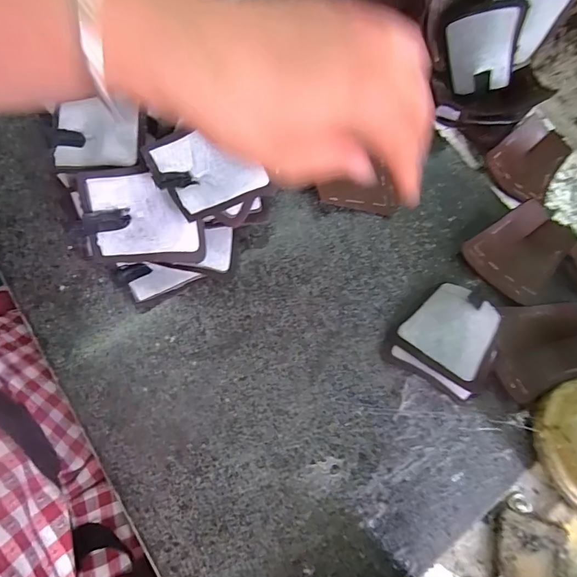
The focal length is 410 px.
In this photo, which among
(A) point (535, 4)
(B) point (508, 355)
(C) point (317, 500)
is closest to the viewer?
(C) point (317, 500)

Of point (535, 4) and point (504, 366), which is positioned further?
point (535, 4)

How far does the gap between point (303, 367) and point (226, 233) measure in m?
0.120

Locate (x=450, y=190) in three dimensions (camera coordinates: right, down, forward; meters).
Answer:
(0.148, -0.089, 0.374)

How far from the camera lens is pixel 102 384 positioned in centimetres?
30.7

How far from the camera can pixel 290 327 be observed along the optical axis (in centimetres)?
33.0

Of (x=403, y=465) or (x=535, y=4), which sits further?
(x=535, y=4)

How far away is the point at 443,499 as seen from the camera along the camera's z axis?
303 mm

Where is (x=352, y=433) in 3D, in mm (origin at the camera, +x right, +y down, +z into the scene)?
(48, 109, 311)

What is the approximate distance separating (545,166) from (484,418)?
25.6cm

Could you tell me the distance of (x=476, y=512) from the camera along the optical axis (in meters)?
0.302

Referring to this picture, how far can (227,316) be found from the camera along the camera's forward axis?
0.329m

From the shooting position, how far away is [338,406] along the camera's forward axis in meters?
0.315

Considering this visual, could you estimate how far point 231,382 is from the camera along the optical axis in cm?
31.5

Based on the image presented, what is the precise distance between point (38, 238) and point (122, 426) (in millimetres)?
167

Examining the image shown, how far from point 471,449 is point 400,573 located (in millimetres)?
100

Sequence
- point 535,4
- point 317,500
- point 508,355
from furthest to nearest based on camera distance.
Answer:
point 535,4, point 508,355, point 317,500

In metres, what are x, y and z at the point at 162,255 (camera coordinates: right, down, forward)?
(-0.092, -0.024, 0.302)

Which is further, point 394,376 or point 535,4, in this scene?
point 535,4

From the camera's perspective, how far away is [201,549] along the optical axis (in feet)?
0.926

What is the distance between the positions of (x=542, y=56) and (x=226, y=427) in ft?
1.499

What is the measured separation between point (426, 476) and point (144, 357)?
0.752ft

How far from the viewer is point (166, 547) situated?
0.281 m
